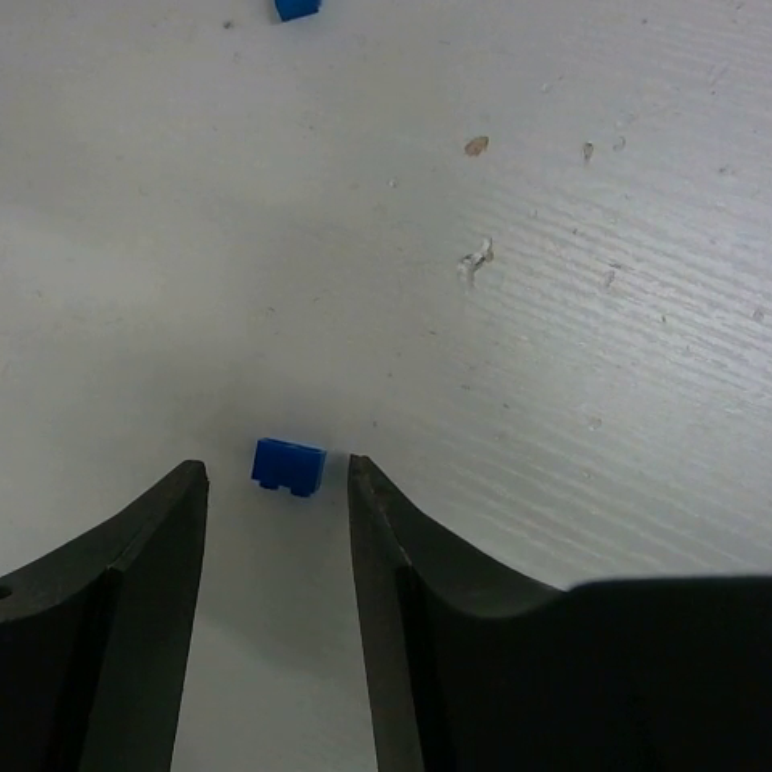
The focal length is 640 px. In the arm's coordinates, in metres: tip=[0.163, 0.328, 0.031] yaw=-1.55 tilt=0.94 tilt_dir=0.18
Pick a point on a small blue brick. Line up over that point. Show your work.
Small blue brick: pixel (283, 465)
Going straight down, the gripper lands at: (280, 471)
Gap right in the picture ≈ 0.000 m
Gap up in the picture ≈ 0.001 m
Picture right, in the arm's axes = (cos(yaw), sin(yaw)) = (cos(-1.55), sin(-1.55)) = (0.021, -1.000)
Picture up, in the arm's axes = (-sin(yaw), cos(yaw)) = (1.000, 0.021)
Move = gap right · picture right + gap up · picture up = 0.000 · (0.021, -1.000) + 0.001 · (1.000, 0.021) = (0.001, 0.000) m
Goal = tip + move = (0.163, 0.328) + (0.001, 0.000) = (0.164, 0.328) m
Distance to move = √(0.001² + 0.000²) = 0.001 m
Lined up before moving (within 0.02 m)? 0.001 < 0.02, so yes
